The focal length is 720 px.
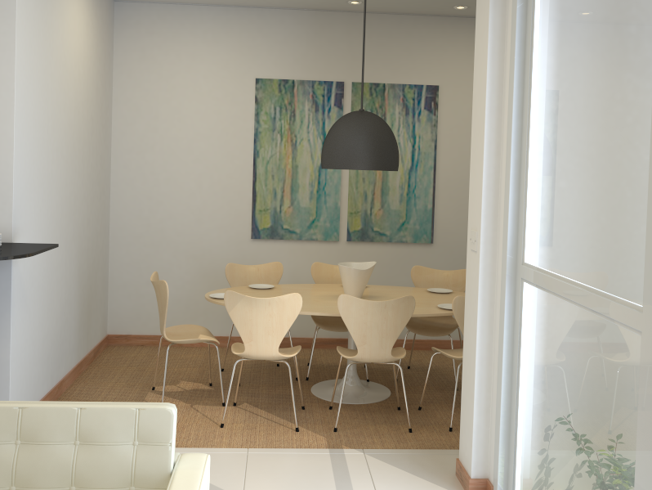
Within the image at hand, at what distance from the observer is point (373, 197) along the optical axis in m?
6.85

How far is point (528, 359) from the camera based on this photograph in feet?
11.5

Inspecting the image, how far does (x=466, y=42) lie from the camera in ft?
22.2

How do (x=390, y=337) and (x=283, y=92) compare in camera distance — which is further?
(x=283, y=92)

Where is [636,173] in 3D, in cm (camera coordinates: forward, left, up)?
(247, -106, 25)

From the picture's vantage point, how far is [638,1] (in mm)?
2445

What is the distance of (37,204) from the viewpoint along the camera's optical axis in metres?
4.65

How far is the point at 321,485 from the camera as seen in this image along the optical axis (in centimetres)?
400

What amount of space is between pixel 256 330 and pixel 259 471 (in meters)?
0.93

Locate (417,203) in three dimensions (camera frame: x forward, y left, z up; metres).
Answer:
(6.88, -0.88, 0.40)

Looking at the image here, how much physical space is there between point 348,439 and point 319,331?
2.33m

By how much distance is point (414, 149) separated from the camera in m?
6.82

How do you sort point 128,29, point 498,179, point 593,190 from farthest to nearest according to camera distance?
point 128,29 → point 498,179 → point 593,190

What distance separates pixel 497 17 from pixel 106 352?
4.59 metres

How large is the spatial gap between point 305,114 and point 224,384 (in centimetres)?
258

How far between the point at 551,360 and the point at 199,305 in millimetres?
4247

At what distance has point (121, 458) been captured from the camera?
7.58 feet

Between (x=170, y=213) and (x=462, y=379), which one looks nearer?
(x=462, y=379)

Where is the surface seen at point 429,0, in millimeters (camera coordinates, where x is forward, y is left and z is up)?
(6157, -899, 2121)

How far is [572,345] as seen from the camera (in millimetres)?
3000

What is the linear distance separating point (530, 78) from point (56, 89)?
3.22 m

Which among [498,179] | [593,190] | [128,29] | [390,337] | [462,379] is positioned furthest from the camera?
[128,29]

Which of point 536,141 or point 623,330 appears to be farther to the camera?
point 536,141
